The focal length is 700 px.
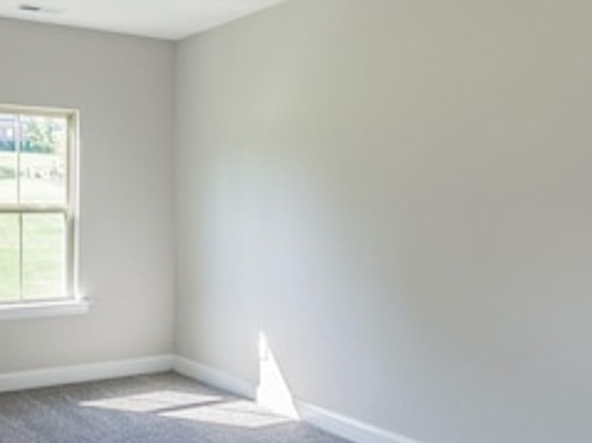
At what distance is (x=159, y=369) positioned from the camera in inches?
210

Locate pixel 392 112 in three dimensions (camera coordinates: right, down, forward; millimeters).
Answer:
(454, -572, 3913)

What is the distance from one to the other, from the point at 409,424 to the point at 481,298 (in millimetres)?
786

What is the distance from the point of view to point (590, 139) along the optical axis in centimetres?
320

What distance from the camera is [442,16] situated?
3679 mm

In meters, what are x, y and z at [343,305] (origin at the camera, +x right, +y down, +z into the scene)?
(0.22, 0.48, 4.18)

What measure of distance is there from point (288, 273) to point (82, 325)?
1.58m

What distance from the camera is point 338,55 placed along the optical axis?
4186 millimetres

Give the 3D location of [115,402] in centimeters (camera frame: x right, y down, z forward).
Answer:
(-119, 119, 446)

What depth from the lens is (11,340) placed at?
4.52 metres

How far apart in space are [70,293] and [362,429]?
2.20 meters

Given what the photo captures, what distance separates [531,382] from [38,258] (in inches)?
122

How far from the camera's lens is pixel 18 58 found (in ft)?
14.8

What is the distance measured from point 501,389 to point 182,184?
9.02ft

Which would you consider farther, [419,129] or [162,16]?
[162,16]

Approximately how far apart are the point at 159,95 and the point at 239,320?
1.83 metres

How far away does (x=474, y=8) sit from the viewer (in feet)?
11.7

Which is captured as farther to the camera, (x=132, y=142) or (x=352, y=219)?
(x=132, y=142)

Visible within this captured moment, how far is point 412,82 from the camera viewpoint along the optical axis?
3.81 metres

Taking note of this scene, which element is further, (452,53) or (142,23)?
(142,23)

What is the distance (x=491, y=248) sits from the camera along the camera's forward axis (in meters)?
3.52
